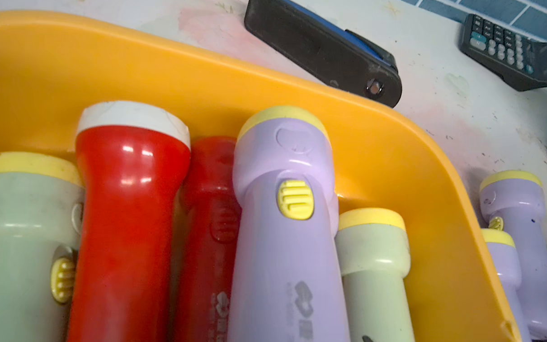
camera range to the lilac flashlight located at (283, 257):
3.6 inches.
camera range to the spot at pixel (190, 254):
5.5 inches.
camera range to the spot at pixel (167, 24):
10.4 inches.
camera range to the spot at pixel (84, 28):
5.6 inches.
camera range to the spot at pixel (70, 197):
5.3 inches.
camera range to the spot at pixel (265, 193):
4.5 inches.
depth at the spot at pixel (431, 40):
16.4 inches.
3D dist the lilac flashlight located at (283, 257) to the spot at pixel (70, 197):
3.9 inches.
